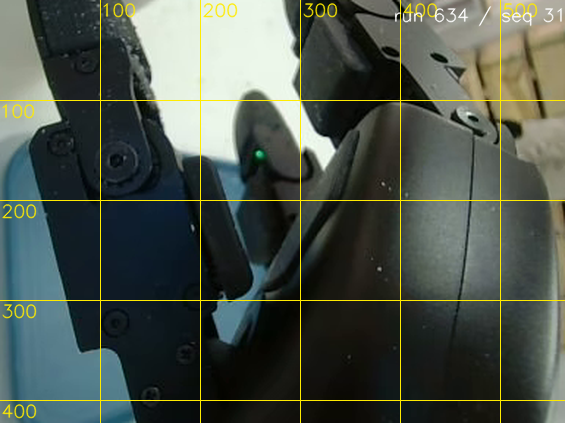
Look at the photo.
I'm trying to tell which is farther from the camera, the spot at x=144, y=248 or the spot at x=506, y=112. spot at x=506, y=112
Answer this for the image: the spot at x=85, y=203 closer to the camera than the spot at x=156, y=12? Yes
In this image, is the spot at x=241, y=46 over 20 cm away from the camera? Yes
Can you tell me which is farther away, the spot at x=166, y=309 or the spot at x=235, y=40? spot at x=235, y=40
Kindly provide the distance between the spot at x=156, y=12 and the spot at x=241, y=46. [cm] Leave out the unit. 11.6
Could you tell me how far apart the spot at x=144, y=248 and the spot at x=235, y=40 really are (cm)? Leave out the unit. 39.2
